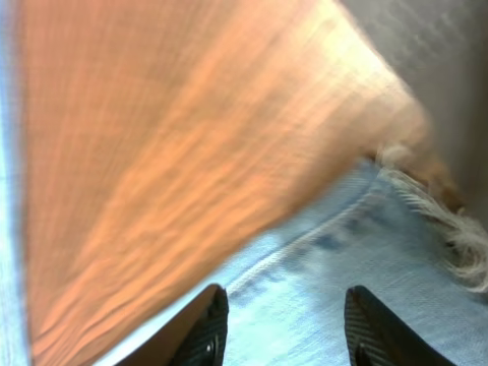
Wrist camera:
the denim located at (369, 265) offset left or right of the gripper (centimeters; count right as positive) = 3.1
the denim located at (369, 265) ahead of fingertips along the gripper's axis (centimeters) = 2.4
